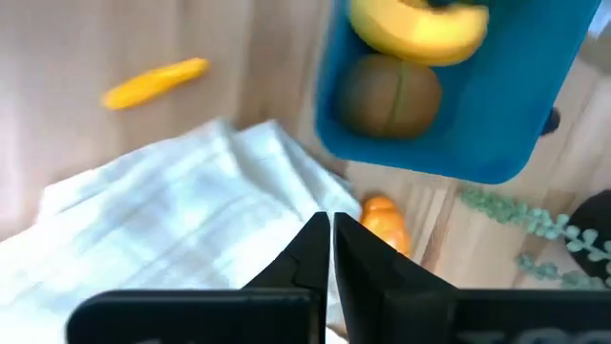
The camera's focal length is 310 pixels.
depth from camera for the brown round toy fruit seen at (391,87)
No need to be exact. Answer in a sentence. From where the picture was taken, the brown round toy fruit seen at (391,87) is about 17 centimeters away.
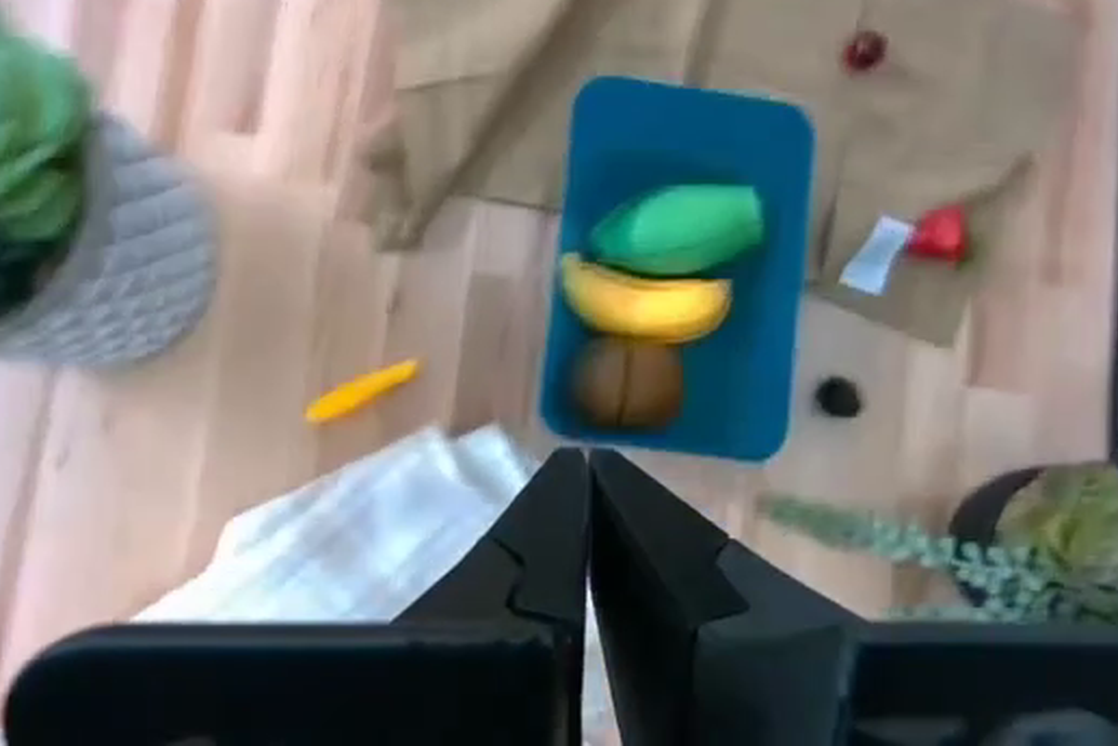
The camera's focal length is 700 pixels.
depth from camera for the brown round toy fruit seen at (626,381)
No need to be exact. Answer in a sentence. From where the picture was taken, the brown round toy fruit seen at (626,381) is about 36 centimeters away.
